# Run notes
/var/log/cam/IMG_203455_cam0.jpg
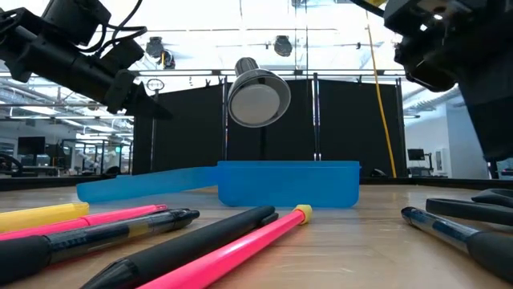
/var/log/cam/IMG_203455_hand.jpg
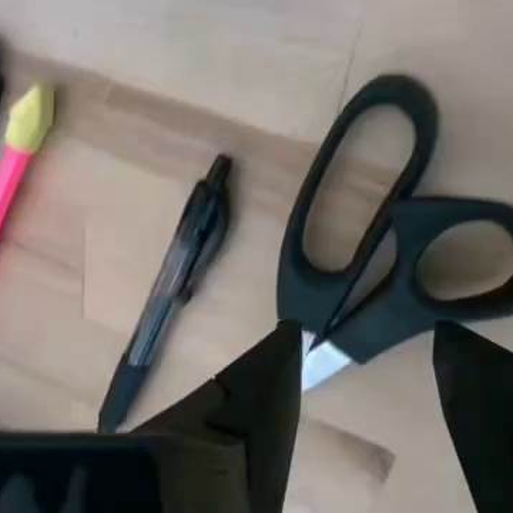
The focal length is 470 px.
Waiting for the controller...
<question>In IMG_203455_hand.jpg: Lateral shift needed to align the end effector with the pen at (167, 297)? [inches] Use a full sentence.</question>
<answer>Measured left/right from the fingertips, the pen at (167, 297) sits 2.5 inches to the left.</answer>
